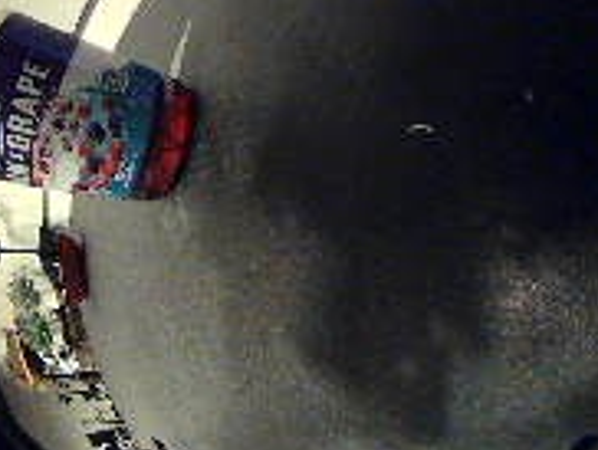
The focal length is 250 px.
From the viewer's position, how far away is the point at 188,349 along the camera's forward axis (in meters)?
0.125

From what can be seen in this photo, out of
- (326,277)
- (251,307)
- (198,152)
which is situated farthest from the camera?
(198,152)

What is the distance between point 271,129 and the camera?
84 millimetres

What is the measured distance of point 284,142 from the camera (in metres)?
0.080

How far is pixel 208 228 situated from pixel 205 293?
29 millimetres

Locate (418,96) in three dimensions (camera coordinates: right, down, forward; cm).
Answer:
(2.9, -3.1, 5.2)

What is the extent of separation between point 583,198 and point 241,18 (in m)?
0.154

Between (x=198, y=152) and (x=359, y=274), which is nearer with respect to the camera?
(x=359, y=274)

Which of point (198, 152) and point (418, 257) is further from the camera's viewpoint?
point (198, 152)

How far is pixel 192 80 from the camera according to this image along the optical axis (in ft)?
0.415

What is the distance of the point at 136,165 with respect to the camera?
0.098 meters

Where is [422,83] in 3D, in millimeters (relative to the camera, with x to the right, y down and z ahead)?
(30, -35, 51)

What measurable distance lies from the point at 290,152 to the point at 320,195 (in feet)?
0.060

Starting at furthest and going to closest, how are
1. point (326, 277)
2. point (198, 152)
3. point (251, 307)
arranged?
point (198, 152) > point (251, 307) > point (326, 277)

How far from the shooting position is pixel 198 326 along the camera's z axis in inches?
4.58

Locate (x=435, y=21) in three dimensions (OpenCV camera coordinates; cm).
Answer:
(3.5, -5.5, 4.7)

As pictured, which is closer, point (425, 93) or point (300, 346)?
point (425, 93)

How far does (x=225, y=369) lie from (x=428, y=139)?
4.66 inches

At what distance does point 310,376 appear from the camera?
0.078 metres

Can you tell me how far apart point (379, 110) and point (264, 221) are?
5.1 cm

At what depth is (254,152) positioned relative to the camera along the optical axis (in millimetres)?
90

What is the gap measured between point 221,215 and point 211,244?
0.014 m

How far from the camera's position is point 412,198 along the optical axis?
0.055 metres
